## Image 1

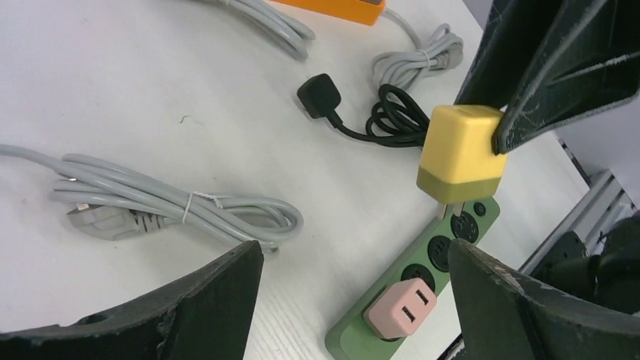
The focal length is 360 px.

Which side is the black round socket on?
right
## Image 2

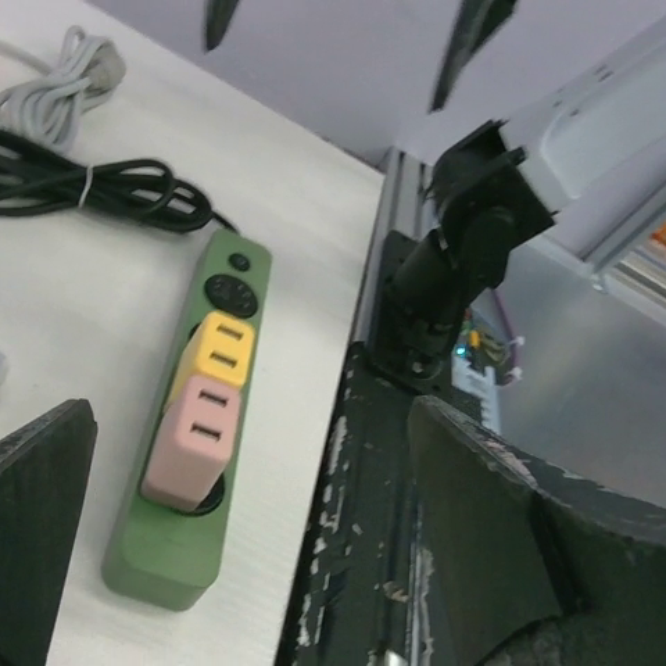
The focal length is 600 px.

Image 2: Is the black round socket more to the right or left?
left
